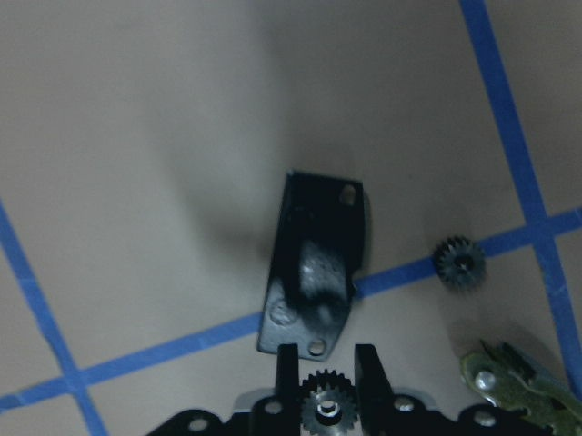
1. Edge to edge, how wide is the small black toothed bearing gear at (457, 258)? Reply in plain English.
For the small black toothed bearing gear at (457, 258), the width is 2.2 centimetres.
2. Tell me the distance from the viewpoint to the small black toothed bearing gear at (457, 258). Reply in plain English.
The range from the camera to the small black toothed bearing gear at (457, 258) is 19.1 centimetres.
